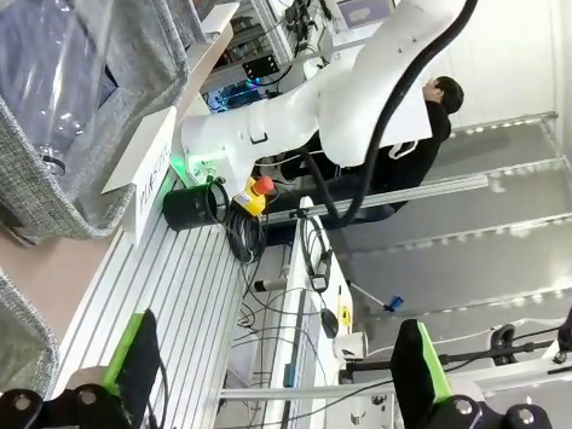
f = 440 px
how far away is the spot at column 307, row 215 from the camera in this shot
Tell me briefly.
It's about 4.2 feet away.
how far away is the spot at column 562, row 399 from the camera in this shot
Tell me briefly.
It's about 7.3 feet away.
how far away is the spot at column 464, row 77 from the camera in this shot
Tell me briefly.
It's about 10.2 feet away.
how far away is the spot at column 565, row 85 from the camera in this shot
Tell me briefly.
It's about 9.4 feet away.
